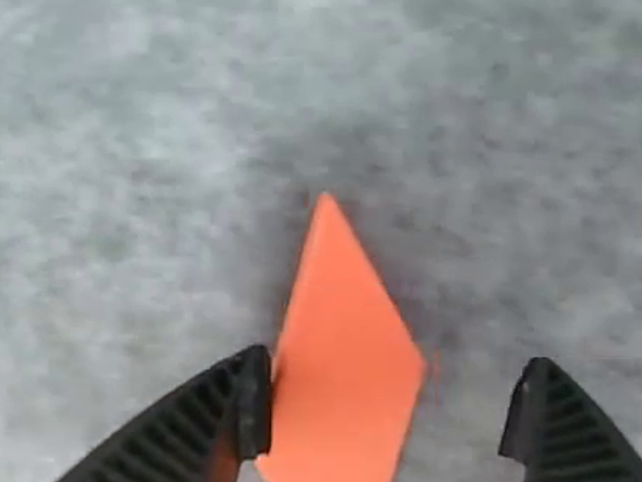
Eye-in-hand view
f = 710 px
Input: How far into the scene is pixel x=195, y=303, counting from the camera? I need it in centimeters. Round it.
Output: 13
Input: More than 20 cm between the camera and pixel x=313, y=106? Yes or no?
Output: no
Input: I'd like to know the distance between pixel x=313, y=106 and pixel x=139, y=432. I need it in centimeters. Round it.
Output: 6
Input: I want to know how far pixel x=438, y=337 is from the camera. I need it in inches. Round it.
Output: 5
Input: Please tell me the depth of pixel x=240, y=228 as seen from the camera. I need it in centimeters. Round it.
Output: 12
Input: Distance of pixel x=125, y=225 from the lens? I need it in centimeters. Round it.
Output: 12
